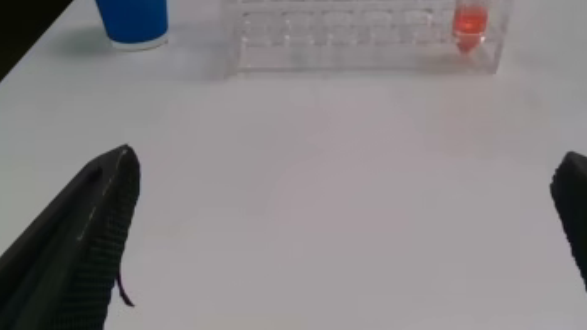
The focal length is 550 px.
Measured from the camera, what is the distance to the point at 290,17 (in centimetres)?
45.5

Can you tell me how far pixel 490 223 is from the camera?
12.85 inches

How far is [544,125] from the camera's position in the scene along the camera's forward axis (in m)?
0.408

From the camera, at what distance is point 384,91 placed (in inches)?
17.73

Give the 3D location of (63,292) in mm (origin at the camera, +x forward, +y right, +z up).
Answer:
(83, -35, -20)

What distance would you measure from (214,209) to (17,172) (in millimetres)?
148

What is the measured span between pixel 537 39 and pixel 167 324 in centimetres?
43.9

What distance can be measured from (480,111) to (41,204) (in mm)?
324

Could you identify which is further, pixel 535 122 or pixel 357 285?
pixel 535 122

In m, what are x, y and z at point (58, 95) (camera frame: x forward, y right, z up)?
(0.460, -0.198, 0.059)

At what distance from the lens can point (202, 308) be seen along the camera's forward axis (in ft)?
0.920

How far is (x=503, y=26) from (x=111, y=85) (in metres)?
0.335

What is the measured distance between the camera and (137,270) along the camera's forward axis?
0.302 metres

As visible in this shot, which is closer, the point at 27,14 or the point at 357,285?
the point at 357,285

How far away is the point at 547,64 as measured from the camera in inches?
19.03

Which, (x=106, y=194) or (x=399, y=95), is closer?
(x=106, y=194)

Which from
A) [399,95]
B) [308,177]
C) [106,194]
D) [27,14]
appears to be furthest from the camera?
[27,14]

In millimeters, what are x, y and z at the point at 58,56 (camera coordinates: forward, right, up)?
(520, -224, 103)

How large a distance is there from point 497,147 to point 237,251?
202 mm

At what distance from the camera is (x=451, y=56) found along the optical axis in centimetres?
48.0

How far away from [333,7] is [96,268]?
389 millimetres

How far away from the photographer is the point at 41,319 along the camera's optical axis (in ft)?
0.251

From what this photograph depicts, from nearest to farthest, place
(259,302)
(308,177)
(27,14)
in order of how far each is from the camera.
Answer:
1. (259,302)
2. (308,177)
3. (27,14)
